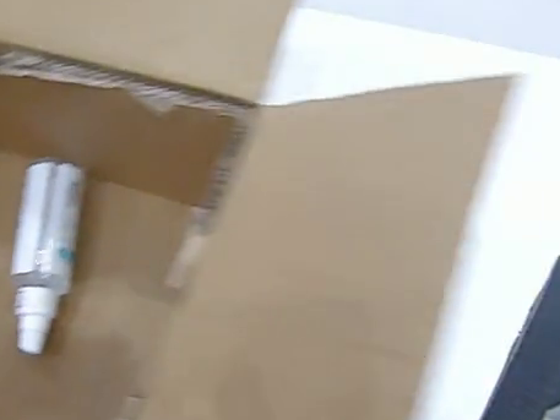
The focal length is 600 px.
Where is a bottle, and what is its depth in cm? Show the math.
Location: (49, 201)
Opposite edges: (14, 253), (72, 261)
Size in the image = √((72 − 14)² + (261 − 253)²) = 59 px
Physical size ≈ 4.0 cm
Depth = focal length × physical size / size in the image = 600 × 4.0 / 59 = 40.7 cm
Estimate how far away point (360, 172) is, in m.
0.226
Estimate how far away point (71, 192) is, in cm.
42.9
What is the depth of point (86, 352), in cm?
40.2
